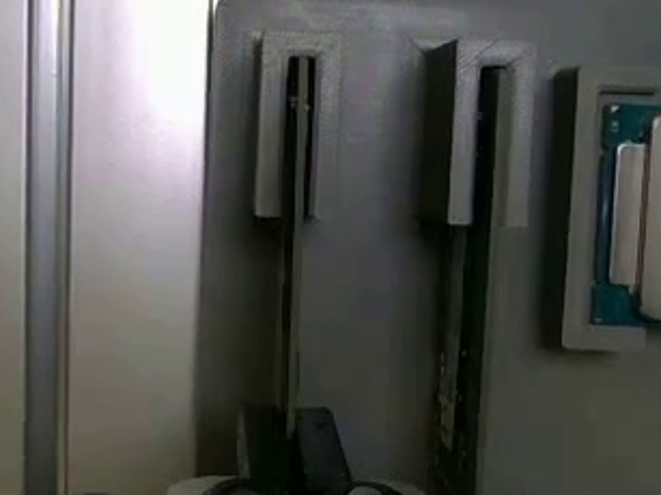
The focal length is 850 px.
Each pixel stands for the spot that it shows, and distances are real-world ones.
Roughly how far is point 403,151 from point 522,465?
0.238 feet

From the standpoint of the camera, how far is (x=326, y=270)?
0.599ft

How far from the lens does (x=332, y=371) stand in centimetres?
18.5

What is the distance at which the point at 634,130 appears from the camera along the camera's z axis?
177 millimetres

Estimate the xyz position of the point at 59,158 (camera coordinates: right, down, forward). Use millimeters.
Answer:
(-60, -20, 180)

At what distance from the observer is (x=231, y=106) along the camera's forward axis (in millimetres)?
178

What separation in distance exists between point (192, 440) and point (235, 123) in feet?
0.23

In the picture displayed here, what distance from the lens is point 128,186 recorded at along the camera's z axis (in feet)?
0.59

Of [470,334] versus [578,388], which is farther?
[578,388]

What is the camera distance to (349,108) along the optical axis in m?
0.18

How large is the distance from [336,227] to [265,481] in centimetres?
7.3

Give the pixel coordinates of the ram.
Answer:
(289, 289)

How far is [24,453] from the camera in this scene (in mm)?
184

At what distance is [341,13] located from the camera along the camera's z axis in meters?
0.18

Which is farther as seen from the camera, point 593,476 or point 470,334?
point 593,476

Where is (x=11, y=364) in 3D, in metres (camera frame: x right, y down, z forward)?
(-0.070, 0.026, 0.181)

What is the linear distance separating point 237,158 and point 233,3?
0.03 meters
